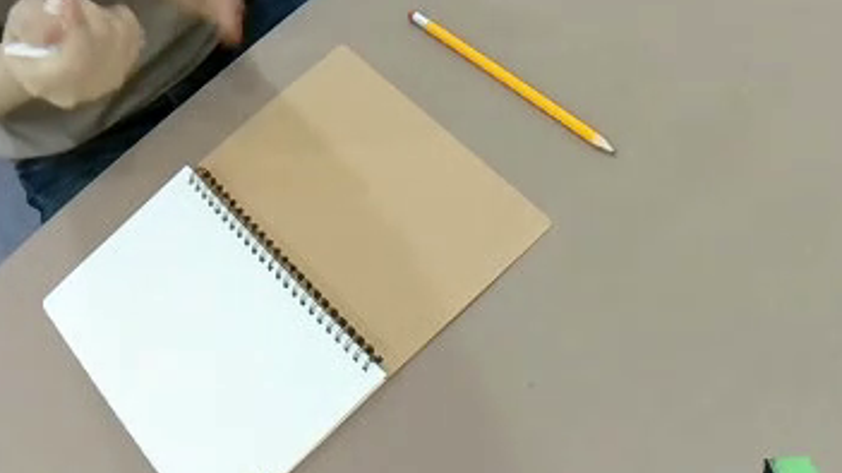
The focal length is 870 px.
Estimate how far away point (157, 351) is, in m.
0.53
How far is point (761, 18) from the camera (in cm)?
57.2
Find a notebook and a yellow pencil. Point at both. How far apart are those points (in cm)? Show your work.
Notebook: at (298, 262), depth ≈ 54.5 cm
Yellow pencil: at (449, 39), depth ≈ 59.7 cm
Gap across the image ≈ 18.0 cm
Depth gap = 59.7 - 54.5 = 5.2 cm
Total distance = √(gap across the image² + depth gap²) = √(18.0² + 5.2²) = 18.7 cm
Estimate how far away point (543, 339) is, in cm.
50.0
